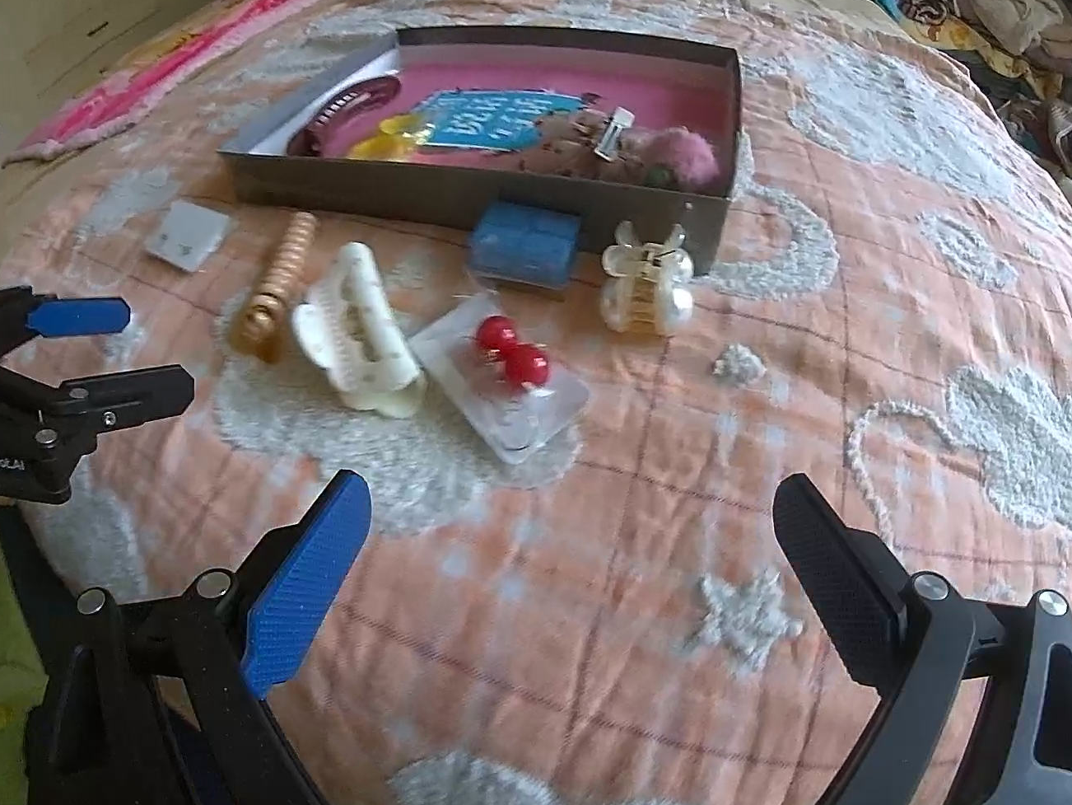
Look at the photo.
### When the blue packet is moved to the amber ribbed hair clip, does it go right or left in the photo?
(A) left (B) right
A

### Is the width of the blue packet smaller than 3 in?
(A) No (B) Yes
B

### Which lateral direction should the white earring card be displaced in so that it is horizontally centred in the frame, the camera remaining stationary?
(A) right (B) left
A

### relative to the amber ribbed hair clip, is the grey box near (444, 193) left or right in the picture?
(A) left (B) right
B

